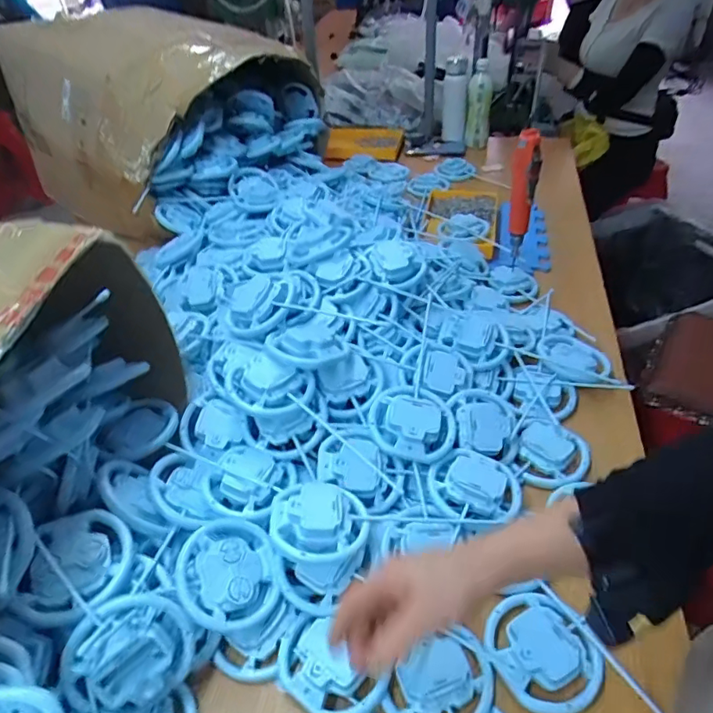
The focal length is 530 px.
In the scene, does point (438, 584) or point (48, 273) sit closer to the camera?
point (438, 584)

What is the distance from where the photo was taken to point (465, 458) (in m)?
0.61

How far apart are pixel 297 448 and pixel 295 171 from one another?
88.6cm

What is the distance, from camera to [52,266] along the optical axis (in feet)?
1.48

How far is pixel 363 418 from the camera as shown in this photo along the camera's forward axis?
0.67m

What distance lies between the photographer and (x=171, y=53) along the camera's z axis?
43.96 inches

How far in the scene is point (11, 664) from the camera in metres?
0.40

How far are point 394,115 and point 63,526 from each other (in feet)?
5.68

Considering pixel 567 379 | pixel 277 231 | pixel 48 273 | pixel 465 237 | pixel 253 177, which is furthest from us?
pixel 253 177

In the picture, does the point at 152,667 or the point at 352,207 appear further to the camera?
the point at 352,207

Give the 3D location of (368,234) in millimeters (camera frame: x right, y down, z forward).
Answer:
(21, -210, 904)

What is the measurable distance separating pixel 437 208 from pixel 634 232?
4.905 feet

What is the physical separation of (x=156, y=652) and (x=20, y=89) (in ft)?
4.38

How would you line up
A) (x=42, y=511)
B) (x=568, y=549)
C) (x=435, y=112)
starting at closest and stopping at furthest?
(x=568, y=549) < (x=42, y=511) < (x=435, y=112)

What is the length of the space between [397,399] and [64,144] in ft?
3.52

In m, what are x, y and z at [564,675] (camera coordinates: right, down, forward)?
(0.188, 0.287, 0.475)

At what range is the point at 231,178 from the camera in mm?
1157

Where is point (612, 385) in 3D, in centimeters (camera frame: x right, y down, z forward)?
(36.5, 4.2, 75.2)

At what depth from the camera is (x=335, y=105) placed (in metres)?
1.77

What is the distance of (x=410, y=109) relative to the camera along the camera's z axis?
6.077 ft

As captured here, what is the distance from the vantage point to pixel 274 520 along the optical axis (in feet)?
1.72

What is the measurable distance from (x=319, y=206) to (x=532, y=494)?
22.95 inches

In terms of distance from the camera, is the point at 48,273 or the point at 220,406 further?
the point at 220,406
